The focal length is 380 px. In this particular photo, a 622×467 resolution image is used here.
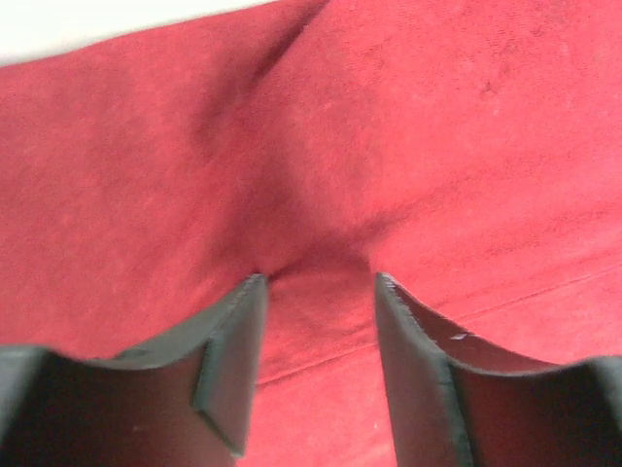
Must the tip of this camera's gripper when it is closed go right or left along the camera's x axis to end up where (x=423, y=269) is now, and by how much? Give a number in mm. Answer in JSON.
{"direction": "right", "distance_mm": 44}

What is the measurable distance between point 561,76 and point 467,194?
0.180ft

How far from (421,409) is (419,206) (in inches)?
3.53

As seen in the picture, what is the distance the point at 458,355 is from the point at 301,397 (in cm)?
11.9

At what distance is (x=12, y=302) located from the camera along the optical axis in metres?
0.14

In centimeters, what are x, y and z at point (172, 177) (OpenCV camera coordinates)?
(-5.2, -2.1, 13.8)

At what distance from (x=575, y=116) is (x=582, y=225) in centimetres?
4.5

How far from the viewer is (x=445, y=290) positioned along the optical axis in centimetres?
16.2

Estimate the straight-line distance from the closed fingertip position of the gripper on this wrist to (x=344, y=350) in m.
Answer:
0.04

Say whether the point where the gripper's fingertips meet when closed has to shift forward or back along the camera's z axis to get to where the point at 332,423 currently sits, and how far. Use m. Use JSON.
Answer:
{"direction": "forward", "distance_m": 0.031}

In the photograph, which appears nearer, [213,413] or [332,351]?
[213,413]

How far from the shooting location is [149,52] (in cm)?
12.5

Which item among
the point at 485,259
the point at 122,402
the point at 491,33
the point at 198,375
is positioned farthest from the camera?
the point at 485,259

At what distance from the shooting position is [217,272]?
14.9 cm

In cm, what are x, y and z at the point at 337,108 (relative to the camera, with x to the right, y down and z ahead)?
(0.8, -4.5, 13.7)

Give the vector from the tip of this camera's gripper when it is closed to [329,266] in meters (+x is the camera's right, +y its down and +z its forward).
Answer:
(0.005, -0.006, 0.003)

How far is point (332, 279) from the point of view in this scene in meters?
0.15

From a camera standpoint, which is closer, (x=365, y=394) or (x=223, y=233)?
(x=223, y=233)

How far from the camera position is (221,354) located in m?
0.08

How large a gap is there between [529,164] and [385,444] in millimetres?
146

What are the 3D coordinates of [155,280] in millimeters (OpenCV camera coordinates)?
(-63, 18, 148)

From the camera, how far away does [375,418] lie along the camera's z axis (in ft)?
0.59

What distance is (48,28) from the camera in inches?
4.73

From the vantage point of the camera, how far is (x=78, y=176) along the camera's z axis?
0.13 m

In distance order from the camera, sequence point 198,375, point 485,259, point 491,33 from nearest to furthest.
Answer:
point 198,375 → point 491,33 → point 485,259

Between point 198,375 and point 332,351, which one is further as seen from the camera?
point 332,351
